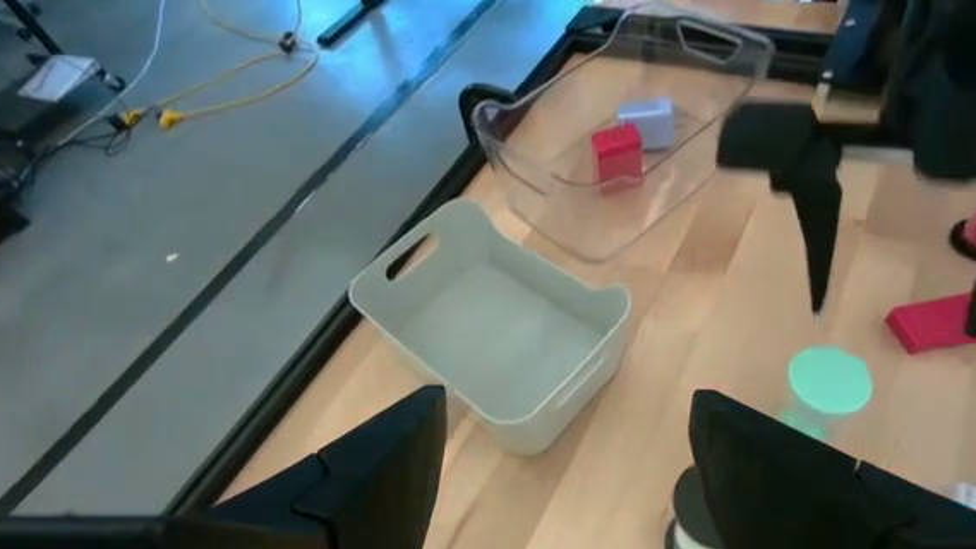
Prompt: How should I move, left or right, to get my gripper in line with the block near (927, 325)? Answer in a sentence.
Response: To center on the block near (927, 325), the arm must translate right.

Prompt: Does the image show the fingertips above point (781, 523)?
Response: Yes.

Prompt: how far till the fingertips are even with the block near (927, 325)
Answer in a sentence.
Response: Counting only the direction the gripper points, the block near (927, 325) is ahead of the jaw tips by 29.1 centimeters.

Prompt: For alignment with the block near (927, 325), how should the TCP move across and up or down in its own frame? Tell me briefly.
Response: It's 29.9 centimeters right and 9.3 centimeters down.

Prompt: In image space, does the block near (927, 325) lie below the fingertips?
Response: No.

